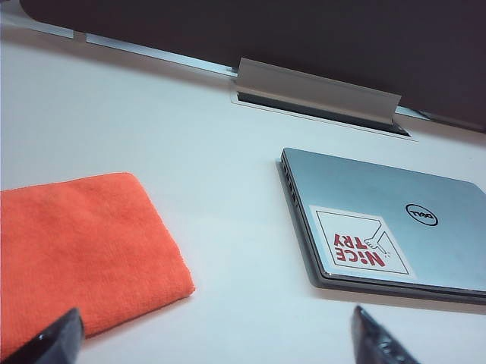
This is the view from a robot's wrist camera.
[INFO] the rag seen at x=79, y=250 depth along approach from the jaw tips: 13.9 centimetres.
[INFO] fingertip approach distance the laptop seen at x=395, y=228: 25.0 centimetres.
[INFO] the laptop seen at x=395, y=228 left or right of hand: Right.
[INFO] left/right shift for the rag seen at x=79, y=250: Left by 12.1 centimetres.
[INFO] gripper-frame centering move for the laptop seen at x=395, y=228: Right by 17.0 centimetres, down by 15.3 centimetres.
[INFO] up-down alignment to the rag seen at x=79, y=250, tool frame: Down by 9.3 centimetres.
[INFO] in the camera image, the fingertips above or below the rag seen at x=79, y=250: Below.
